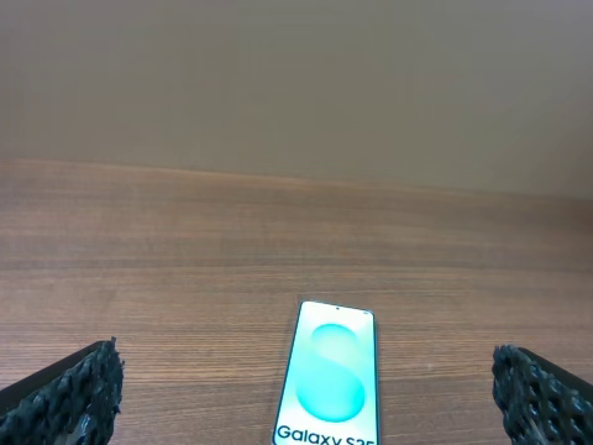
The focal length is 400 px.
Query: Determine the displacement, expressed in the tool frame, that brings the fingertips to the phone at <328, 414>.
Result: 0.9 cm to the right / 16.7 cm down / 11.9 cm forward
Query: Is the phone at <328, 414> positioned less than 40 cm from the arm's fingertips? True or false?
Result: true
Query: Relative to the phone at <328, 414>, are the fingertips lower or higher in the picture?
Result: higher
